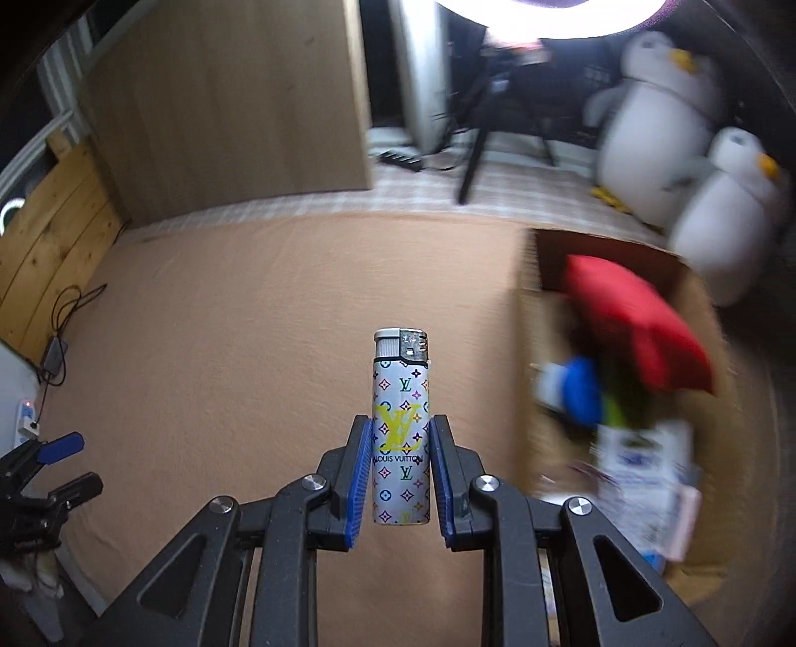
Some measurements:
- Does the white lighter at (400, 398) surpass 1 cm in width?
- yes
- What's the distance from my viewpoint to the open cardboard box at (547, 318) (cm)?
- 22.4 cm
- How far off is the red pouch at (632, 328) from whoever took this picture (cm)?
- 12.9 cm
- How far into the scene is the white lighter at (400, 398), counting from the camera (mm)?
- 109 mm
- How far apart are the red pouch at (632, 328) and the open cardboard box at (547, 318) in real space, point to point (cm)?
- 9.5 cm
